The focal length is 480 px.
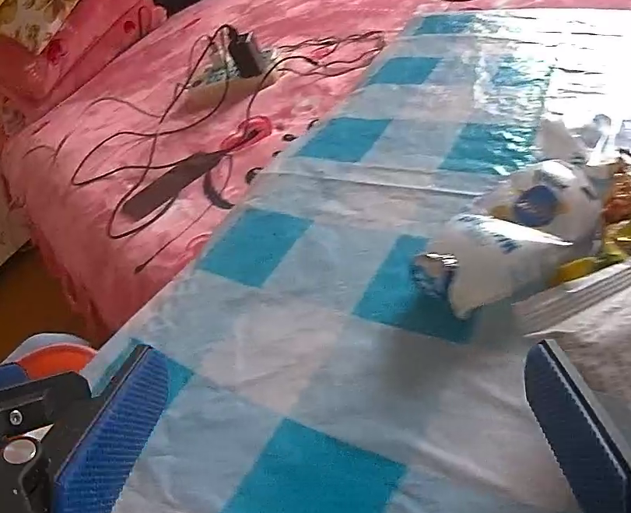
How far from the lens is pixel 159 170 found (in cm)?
64.6

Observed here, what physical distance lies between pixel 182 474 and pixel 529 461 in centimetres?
13.7

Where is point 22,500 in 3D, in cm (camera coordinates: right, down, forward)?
(-4.7, 4.0, 5.9)

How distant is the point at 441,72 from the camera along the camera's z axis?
37.0 cm

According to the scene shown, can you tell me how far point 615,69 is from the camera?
29.2 centimetres

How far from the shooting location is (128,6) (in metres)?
1.444

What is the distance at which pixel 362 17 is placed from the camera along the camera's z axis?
2.805 feet

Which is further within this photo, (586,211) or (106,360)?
(106,360)

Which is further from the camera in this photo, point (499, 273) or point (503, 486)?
point (499, 273)

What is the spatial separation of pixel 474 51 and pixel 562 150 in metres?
0.203

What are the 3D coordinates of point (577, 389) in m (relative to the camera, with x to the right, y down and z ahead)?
(0.053, 0.028, 0.085)

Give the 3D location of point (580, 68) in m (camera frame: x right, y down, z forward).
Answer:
(0.204, -0.142, 0.308)

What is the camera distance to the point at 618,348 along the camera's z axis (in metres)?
0.123

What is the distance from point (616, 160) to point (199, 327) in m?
0.232

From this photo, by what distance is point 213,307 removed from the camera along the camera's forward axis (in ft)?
0.834

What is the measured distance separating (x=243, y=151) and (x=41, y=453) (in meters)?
0.562

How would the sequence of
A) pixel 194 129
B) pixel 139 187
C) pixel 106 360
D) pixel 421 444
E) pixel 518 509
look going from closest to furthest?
pixel 518 509 → pixel 421 444 → pixel 106 360 → pixel 139 187 → pixel 194 129

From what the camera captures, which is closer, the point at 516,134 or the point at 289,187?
the point at 516,134

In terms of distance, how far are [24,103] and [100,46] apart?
32.6 cm

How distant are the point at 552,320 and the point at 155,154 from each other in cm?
66.4

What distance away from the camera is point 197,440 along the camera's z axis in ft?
0.640

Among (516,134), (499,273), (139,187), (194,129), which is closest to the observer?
(499,273)

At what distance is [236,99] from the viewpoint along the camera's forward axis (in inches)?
29.40
